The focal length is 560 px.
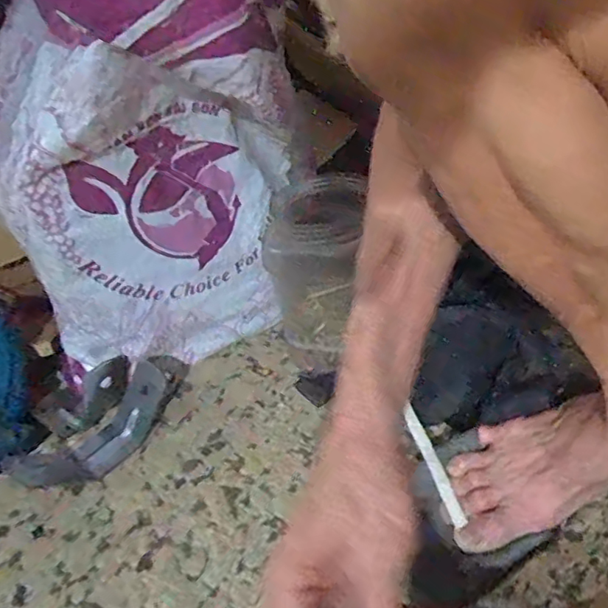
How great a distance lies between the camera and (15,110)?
0.508 meters

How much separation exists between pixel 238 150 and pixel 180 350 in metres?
0.223

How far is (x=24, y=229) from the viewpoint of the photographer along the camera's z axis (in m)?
0.540

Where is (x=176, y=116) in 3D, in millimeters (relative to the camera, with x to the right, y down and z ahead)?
(-120, -180, 537)

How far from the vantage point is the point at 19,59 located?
0.510 m

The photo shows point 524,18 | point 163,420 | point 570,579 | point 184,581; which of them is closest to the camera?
point 524,18

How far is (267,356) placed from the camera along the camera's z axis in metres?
0.657

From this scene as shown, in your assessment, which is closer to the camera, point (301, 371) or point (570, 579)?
point (570, 579)

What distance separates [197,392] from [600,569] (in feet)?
1.325

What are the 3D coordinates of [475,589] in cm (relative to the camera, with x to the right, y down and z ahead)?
(13.1, 21.1, 44.3)

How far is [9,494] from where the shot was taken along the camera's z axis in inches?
22.72

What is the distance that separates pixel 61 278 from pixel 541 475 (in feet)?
1.492

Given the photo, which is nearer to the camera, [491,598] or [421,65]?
[421,65]

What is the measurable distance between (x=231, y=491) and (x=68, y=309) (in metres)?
0.237

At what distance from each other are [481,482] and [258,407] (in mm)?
233

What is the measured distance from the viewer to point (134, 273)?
0.568m

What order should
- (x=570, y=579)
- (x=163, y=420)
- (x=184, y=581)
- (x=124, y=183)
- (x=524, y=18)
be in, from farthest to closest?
1. (x=163, y=420)
2. (x=124, y=183)
3. (x=184, y=581)
4. (x=570, y=579)
5. (x=524, y=18)

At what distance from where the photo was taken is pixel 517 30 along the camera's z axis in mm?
185

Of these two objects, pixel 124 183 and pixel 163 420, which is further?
pixel 163 420

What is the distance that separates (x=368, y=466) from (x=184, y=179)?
0.364 m

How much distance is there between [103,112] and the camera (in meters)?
0.452

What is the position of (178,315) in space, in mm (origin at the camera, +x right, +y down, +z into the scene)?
(-126, 9, 612)

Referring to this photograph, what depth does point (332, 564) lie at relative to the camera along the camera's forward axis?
0.949ft
